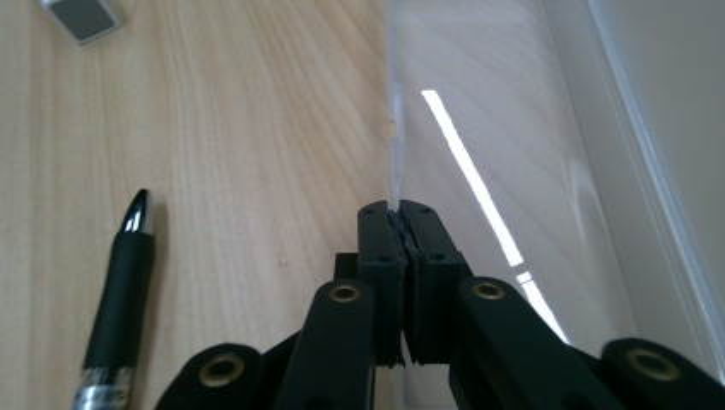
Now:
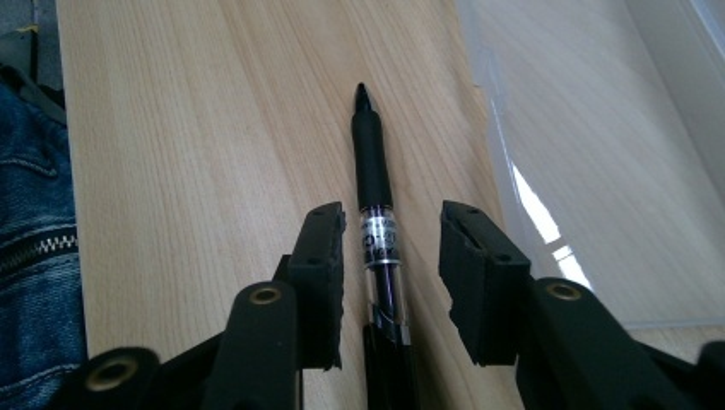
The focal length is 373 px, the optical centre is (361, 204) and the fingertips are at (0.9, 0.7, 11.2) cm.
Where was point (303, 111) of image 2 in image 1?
[81, 214]
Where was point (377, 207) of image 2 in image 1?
[99, 368]
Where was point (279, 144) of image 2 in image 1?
[39, 254]
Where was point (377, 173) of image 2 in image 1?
[113, 323]
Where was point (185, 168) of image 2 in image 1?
out of view
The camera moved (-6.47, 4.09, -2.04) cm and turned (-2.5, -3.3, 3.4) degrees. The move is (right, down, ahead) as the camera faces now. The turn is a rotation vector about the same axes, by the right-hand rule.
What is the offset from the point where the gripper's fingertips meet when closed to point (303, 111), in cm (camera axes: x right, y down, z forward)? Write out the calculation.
In image 1: (81, 214)
Lens distortion: small
With the camera's turn undone = (81, 214) rotated by (2.5, 3.3, -3.4) degrees = (114, 213)
Disparity in x = 114 - 303 = -189 px
Pixels from centre = 114 - 361 = -247 px
Depth = (focal length * move right - pixels from centre * move ahead) / disparity = (373 * (-6.47) - (-247) * (-2.04)) / (-189) = (-2413.31 - 503.88) / (-189) = -2917.19 / (-189) = 15.4 cm
Right of the camera = (x - centre x) * depth / focal length = (303 - 361) * 15.4 / 373 = -2.4 cm
Down from the camera = (y - centre y) * depth / focal length = (111 - 204) * 15.4 / 373 = -3.8 cm
Offset = (right, down, depth) - fingertips = (-2.4, -3.8, 15.4) - (0.9, 0.7, 11.2) = (-3.3, -4.5, 4.2) cm
Would the fingertips close on that exact spot? no
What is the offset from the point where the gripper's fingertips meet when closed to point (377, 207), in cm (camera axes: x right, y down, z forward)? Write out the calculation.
In image 1: (99, 368)
Lens distortion: small
With the camera's turn undone = (99, 368) rotated by (2.5, 3.3, -3.4) degrees = (143, 357)
Disparity in x = 143 - 377 = -234 px
Pixels from centre = 143 - 361 = -218 px
Depth = (focal length * move right - pixels from centre * move ahead) / disparity = (373 * (-6.47) - (-218) * (-2.04)) / (-234) = (-2413.31 - 444.72) / (-234) = -2858.03 / (-234) = 12.2 cm
Right of the camera = (x - centre x) * depth / focal length = (377 - 361) * 12.2 / 373 = 0.5 cm
Down from the camera = (y - centre y) * depth / focal length = (207 - 204) * 12.2 / 373 = 0.1 cm
Offset = (right, down, depth) - fingertips = (0.5, 0.1, 12.2) - (0.9, 0.7, 11.2) = (-0.4, -0.6, 1.0) cm
Would the fingertips close on that exact spot? maybe
